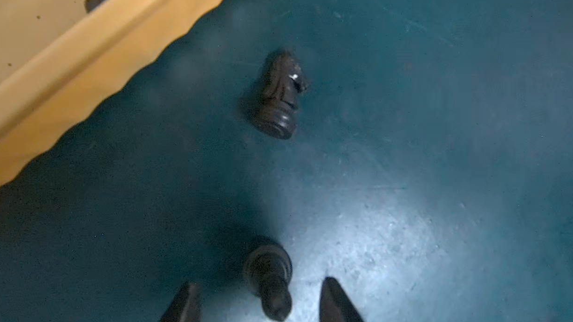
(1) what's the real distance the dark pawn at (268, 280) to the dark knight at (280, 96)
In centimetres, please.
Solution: 6.0
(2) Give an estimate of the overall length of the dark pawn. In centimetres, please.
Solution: 2.6
